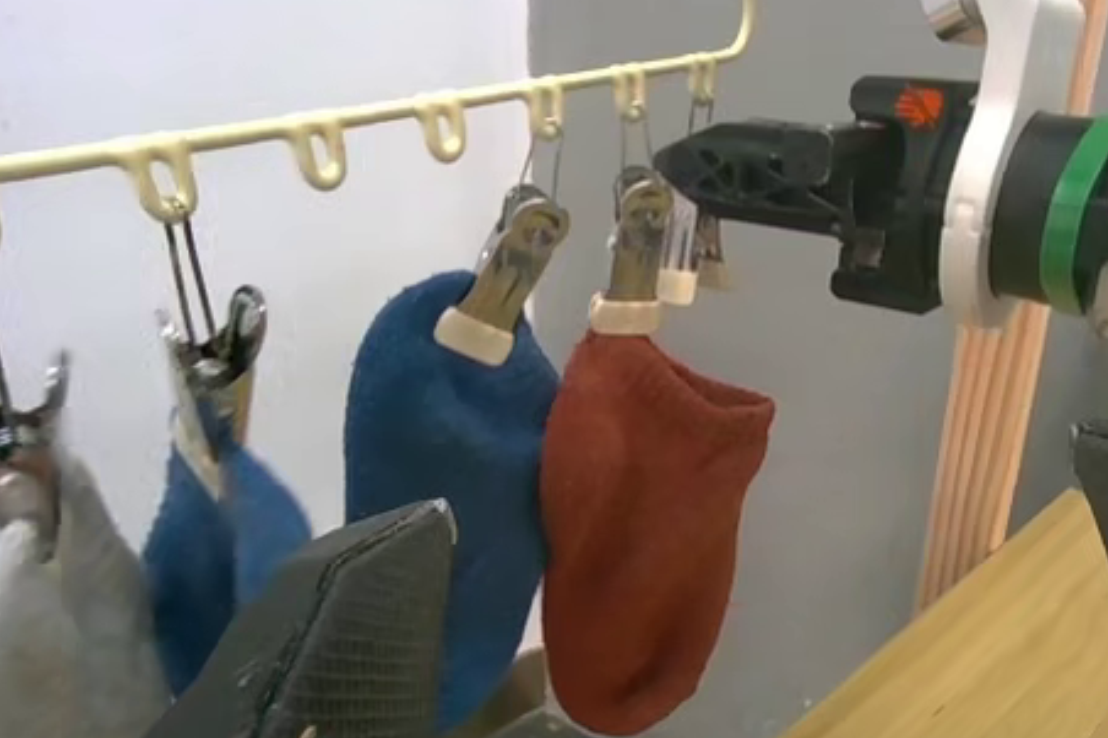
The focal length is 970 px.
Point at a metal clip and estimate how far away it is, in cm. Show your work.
Position in the image: (474, 329)
Edge pixels: (479, 260), (534, 288)
Span in the image = √((534 − 479)² + (288 − 260)²) = 62 px
Physical span ≈ 1.6 cm
Depth = focal length × physical span ÷ span in the image = 970 × 1.6 ÷ 62 = 25.0 cm
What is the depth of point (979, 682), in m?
0.472
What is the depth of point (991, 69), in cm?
24.0
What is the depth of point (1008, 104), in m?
0.239
